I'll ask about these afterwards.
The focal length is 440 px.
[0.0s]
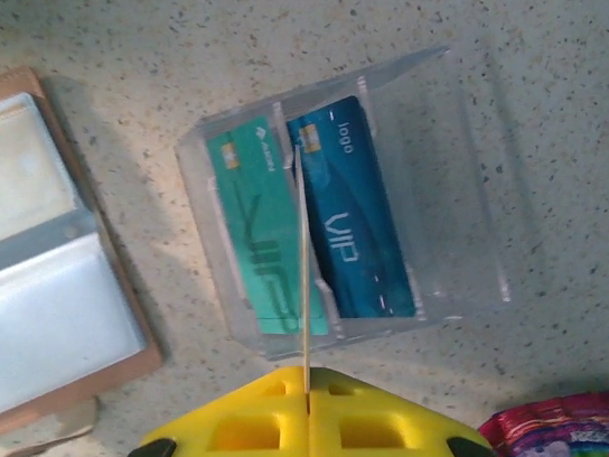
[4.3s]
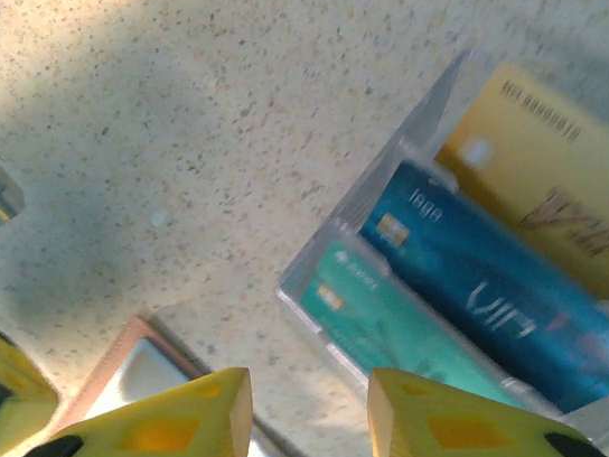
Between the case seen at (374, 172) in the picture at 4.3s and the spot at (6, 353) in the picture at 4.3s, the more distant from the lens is the spot at (6, 353) in the picture at 4.3s.
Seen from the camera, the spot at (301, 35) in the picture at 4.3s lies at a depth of 22 centimeters.
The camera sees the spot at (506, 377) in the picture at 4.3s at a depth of 13 centimeters.
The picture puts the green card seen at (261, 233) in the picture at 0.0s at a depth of 19 centimeters.
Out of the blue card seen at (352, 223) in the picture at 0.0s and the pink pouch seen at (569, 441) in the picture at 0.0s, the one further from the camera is the pink pouch.
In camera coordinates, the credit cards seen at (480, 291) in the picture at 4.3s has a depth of 14 centimeters.
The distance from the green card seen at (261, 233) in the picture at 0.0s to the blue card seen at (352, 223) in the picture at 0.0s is 4 centimeters.
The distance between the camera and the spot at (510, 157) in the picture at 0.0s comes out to 23 centimeters.
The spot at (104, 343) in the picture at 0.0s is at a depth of 21 centimeters.
